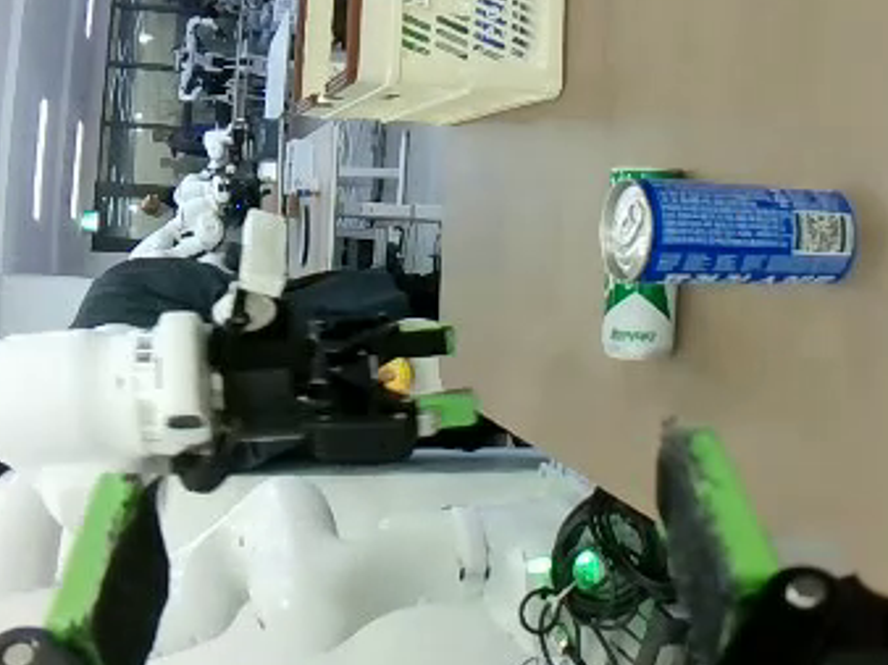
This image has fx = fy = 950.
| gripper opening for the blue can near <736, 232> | 4.9 centimetres |
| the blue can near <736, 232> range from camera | 45.3 centimetres |
